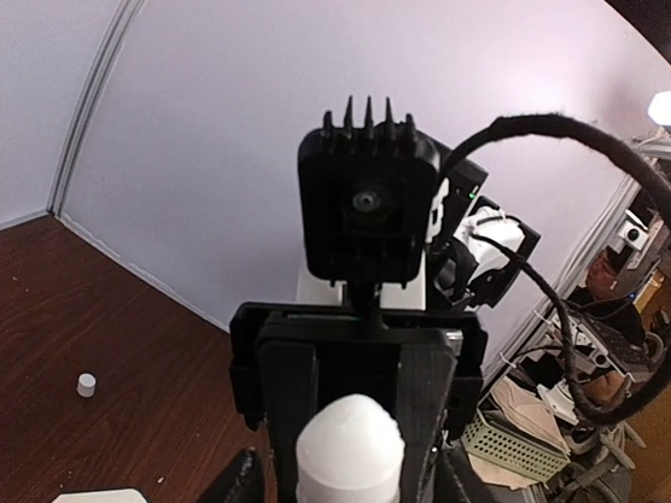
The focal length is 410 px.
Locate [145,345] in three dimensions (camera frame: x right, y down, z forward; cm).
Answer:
(-30.9, 15.1, 60.0)

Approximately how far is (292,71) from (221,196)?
0.873ft

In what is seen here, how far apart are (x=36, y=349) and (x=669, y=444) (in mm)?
2973

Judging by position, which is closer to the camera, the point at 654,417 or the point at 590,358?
the point at 590,358

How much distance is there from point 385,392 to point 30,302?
2.062ft

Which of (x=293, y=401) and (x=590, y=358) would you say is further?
(x=590, y=358)

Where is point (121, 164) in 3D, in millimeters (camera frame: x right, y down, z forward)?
(-445, -181, 754)

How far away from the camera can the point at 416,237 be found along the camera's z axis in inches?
4.49

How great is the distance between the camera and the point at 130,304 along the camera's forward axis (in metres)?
0.66

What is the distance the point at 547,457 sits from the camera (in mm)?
734

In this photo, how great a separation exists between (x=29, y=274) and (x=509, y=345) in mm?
910

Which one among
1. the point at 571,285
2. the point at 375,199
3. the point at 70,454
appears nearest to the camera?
the point at 375,199

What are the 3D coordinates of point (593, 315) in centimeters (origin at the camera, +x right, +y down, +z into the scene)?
(48.6, 11.9, 65.6)

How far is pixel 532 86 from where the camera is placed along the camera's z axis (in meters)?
0.63

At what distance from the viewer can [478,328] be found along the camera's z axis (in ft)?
0.50

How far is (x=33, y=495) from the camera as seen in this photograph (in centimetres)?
29.4

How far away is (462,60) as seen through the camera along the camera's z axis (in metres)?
0.63

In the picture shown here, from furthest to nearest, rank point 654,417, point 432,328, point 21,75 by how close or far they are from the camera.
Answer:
point 654,417
point 21,75
point 432,328

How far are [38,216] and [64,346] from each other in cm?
39.6

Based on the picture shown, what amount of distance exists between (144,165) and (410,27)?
57.3 cm

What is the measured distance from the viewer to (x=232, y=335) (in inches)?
6.24

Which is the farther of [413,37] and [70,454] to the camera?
[413,37]

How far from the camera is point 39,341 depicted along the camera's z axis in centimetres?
47.1
